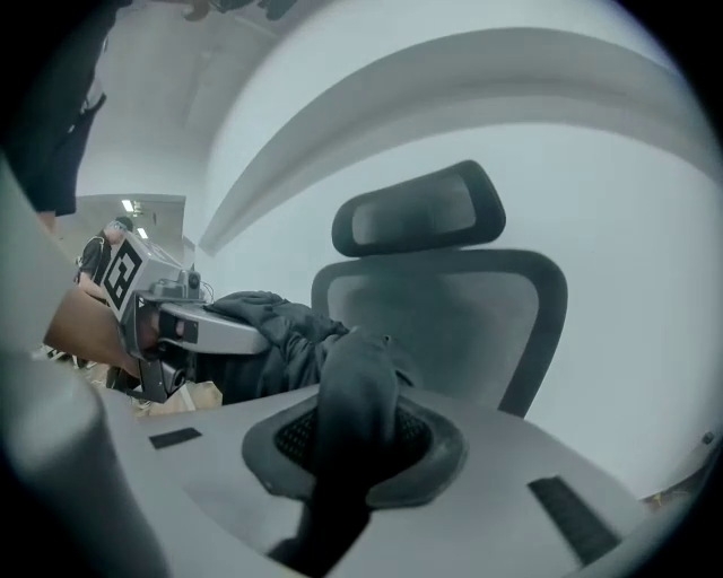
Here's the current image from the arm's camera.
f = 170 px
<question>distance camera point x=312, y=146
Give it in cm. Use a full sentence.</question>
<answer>The range from the camera to point x=312, y=146 is 49.6 cm.</answer>
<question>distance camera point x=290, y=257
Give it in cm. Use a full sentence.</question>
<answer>The range from the camera to point x=290, y=257 is 62.7 cm.</answer>
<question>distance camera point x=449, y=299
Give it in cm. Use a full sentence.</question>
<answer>The range from the camera to point x=449, y=299 is 27.3 cm.</answer>
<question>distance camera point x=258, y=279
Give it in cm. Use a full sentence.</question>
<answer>The range from the camera to point x=258, y=279 is 80.2 cm.</answer>
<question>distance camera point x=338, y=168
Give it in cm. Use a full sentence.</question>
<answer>The range from the camera to point x=338, y=168 is 47.2 cm.</answer>
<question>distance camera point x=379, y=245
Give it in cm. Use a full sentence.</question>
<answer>The range from the camera to point x=379, y=245 is 37.0 cm.</answer>
